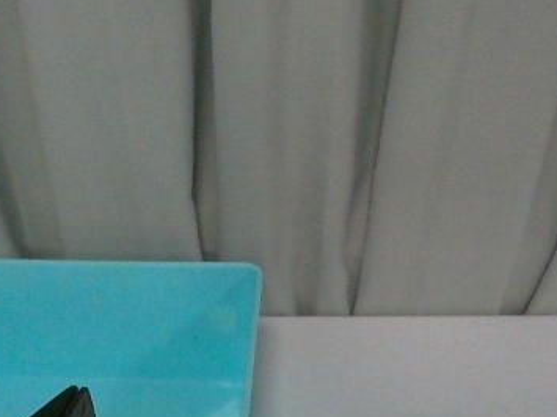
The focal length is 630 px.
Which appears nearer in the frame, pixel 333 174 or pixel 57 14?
pixel 57 14

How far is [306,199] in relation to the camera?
0.48m

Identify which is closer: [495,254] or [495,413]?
[495,413]

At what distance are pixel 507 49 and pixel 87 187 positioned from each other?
30.7 cm

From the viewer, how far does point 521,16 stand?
402 millimetres

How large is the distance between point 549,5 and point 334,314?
28.5 cm

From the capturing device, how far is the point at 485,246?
0.49m

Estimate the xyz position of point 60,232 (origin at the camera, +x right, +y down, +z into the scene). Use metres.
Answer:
(-0.171, 0.019, 0.492)

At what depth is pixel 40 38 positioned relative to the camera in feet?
1.35

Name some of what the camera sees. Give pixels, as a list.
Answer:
- turquoise bin (93, 347)

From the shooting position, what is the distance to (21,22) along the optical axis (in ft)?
1.34

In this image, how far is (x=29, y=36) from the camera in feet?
1.35

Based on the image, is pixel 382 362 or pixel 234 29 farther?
pixel 382 362

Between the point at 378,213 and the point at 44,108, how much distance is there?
250mm

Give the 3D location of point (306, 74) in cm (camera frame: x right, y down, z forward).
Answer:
(1.9, -8.9, 42.9)

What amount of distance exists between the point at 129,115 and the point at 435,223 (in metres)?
0.24

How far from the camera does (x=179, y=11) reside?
40.6 centimetres

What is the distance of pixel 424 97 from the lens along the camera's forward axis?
0.43 meters
